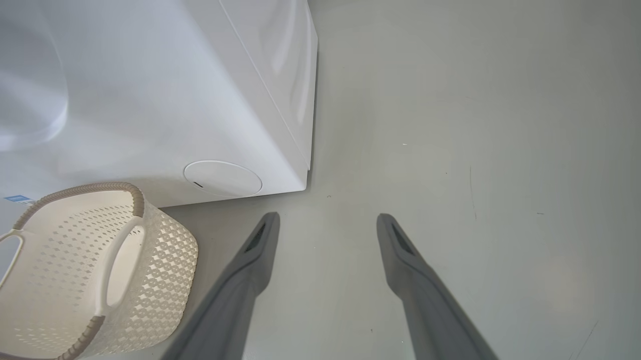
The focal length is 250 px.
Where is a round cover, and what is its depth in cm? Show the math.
Pixel: (222, 178)
Endpoints: (183, 170), (261, 187)
Size in pixels = sqrt((261 - 183)^2 + (187 - 170)^2) = 80 px
Real size ≈ 10.3 cm
Depth = focal length * real size / size in pixels = 250 * 10.3 / 80 = 32.2 cm
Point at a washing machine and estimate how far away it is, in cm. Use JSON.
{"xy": [176, 100], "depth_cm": 21.7}
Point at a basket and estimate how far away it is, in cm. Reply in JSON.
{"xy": [165, 259], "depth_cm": 31.6}
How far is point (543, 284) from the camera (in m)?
0.247
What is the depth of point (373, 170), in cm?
37.2
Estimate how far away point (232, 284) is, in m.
0.067
